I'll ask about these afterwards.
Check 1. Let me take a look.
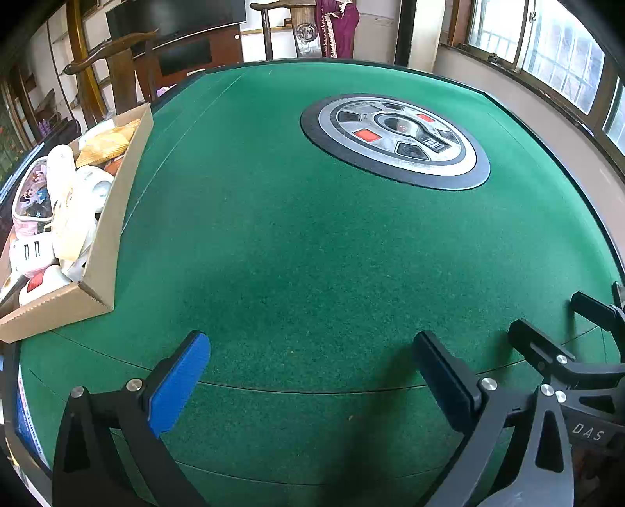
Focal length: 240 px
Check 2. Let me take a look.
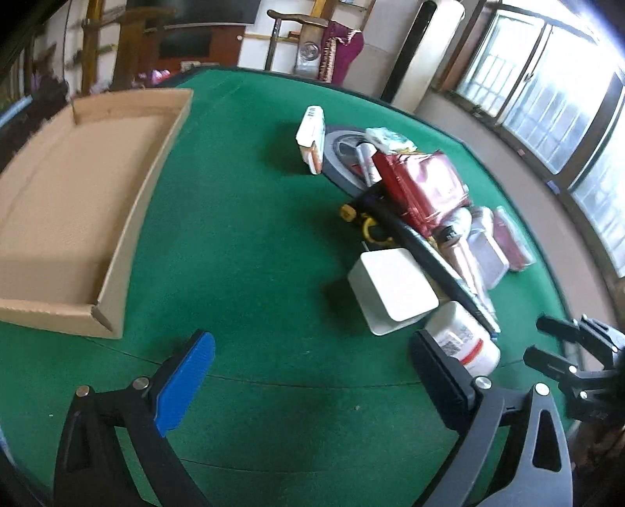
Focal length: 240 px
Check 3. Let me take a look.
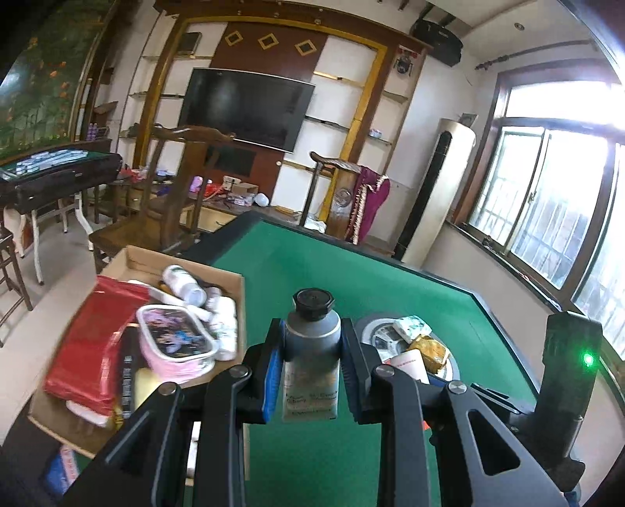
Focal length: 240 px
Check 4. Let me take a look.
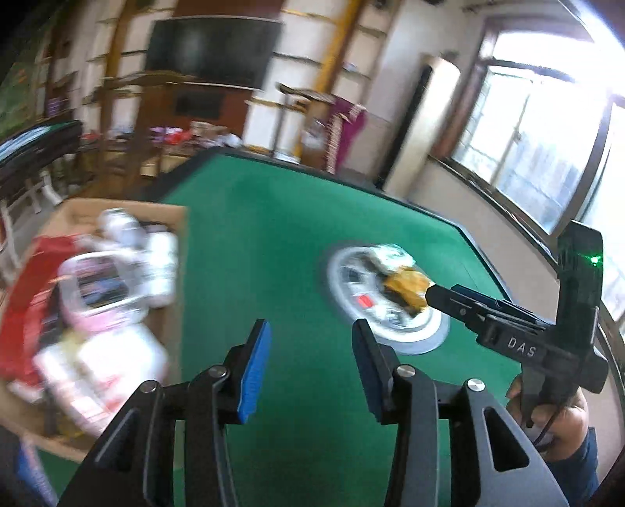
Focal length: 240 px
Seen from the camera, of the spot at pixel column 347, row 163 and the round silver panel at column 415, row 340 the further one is the spot at pixel column 347, row 163.
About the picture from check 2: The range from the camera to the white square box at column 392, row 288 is five inches.
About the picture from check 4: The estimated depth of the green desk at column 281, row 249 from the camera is fourteen inches.
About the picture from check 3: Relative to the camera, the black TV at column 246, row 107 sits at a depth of seventy-one inches.
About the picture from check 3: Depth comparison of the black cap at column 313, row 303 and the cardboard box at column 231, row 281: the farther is the cardboard box.
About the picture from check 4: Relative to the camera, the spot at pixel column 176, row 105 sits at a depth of sixty-four inches.
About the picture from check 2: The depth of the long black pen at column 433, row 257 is six inches.
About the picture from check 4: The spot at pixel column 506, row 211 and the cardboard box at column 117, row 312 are sixty-seven inches apart.
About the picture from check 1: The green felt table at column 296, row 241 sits six inches from the camera.
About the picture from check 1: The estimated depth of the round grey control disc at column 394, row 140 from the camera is eight inches.
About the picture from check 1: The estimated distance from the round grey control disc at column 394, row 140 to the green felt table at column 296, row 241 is six inches.
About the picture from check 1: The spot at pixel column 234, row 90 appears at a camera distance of twelve inches.
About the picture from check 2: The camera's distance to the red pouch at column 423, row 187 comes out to seven inches.
